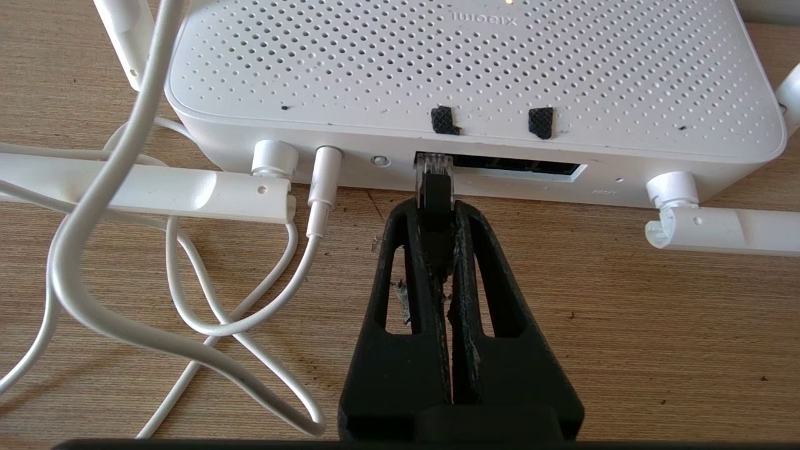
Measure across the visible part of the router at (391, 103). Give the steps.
Physical size ≈ 19.5 cm
Endpoints: (170, 103), (777, 103)
Apparent size = 777 − 170 = 607 px
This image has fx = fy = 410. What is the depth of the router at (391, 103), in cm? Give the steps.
Depth = focal length × physical size ÷ apparent size = 410 × 19.5 ÷ 607 = 13.2 cm
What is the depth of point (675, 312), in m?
0.136
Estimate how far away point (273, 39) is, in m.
0.127
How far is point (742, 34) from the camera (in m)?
0.146
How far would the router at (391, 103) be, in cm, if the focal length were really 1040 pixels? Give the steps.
Depth = focal length × physical size ÷ apparent size = 1040 × 19.5 ÷ 607 = 33.4 cm
